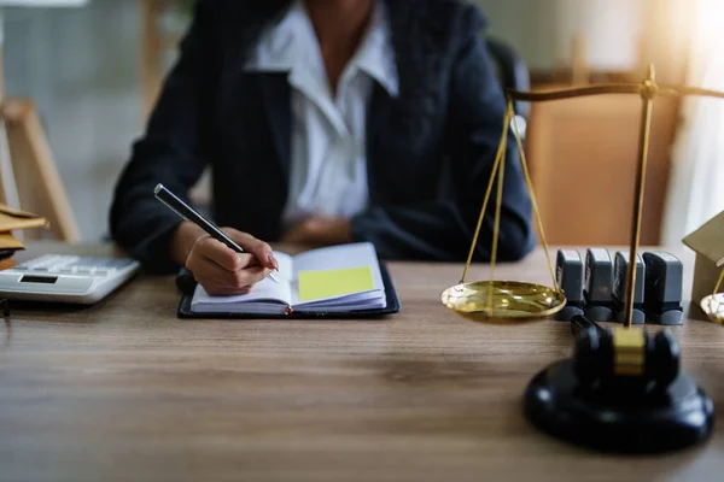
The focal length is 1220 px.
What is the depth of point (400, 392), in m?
0.891
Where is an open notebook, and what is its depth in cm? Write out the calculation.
Pixel: (309, 286)
Edge pixels: (191, 307), (379, 271)
Span in pixels = sqrt((379 - 191)^2 + (307 - 271)^2) = 191 px
Actual span ≈ 17.2 cm
Depth = focal length * actual span / span in pixels = 1220 * 17.2 / 191 = 109.9 cm
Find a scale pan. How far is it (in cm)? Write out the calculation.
Pixel: (503, 301)
Edge pixels: (441, 298), (565, 303)
Span in pixels = sqrt((565 - 441)^2 + (303 - 298)^2) = 124 px
Actual span ≈ 10.1 cm
Depth = focal length * actual span / span in pixels = 1220 * 10.1 / 124 = 99.4 cm
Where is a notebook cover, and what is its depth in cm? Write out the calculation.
Pixel: (377, 312)
Edge pixels: (179, 303), (398, 305)
Span in pixels = sqrt((398 - 179)^2 + (305 - 303)^2) = 219 px
Actual span ≈ 20.0 cm
Depth = focal length * actual span / span in pixels = 1220 * 20.0 / 219 = 111.4 cm
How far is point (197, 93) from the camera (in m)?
1.473
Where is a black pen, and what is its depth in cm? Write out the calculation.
Pixel: (196, 218)
Edge pixels: (155, 188), (278, 280)
Span in pixels = sqrt((278 - 155)^2 + (280 - 188)^2) = 154 px
Actual span ≈ 13.3 cm
Depth = focal length * actual span / span in pixels = 1220 * 13.3 / 154 = 105.4 cm
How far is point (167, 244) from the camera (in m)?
1.196
